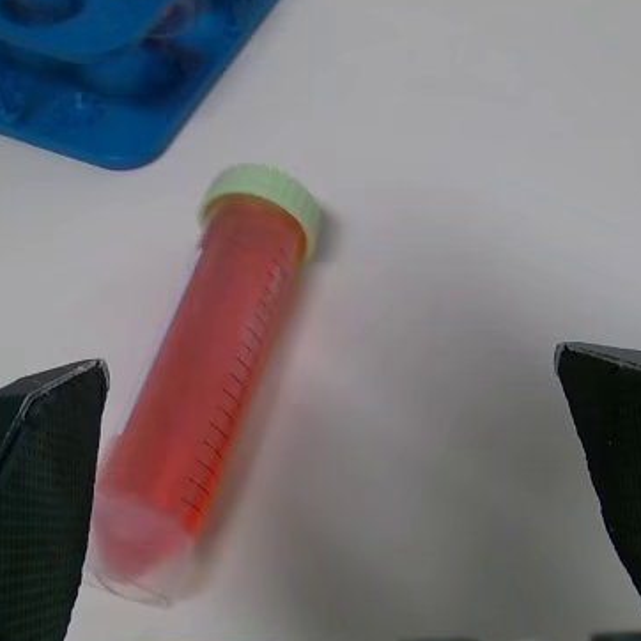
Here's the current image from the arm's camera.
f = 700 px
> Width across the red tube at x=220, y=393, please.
0.026 meters
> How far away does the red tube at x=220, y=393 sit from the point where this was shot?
0.165 meters
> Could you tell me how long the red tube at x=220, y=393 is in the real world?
0.117 meters
